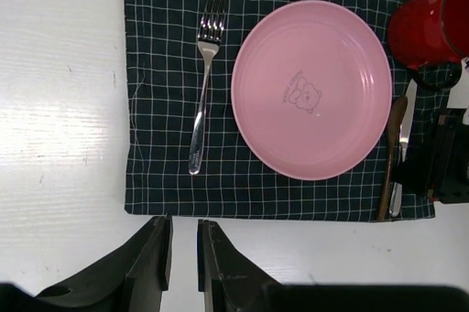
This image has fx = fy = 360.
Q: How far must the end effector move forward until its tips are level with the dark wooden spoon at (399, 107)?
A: around 0.280 m
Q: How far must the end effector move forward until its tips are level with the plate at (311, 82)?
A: around 0.284 m
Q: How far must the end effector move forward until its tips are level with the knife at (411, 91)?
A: around 0.305 m
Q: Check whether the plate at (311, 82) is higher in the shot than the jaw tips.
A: yes
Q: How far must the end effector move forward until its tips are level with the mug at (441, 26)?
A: around 0.283 m
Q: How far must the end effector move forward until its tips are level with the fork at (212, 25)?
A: around 0.305 m
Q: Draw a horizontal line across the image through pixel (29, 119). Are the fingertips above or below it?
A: below
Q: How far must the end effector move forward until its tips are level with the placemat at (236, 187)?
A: around 0.188 m
